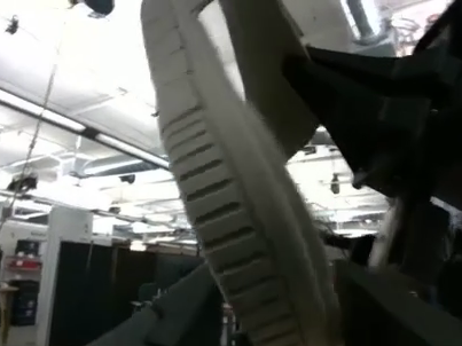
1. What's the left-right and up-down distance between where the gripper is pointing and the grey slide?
Left: 0.4in, up: 1.1in
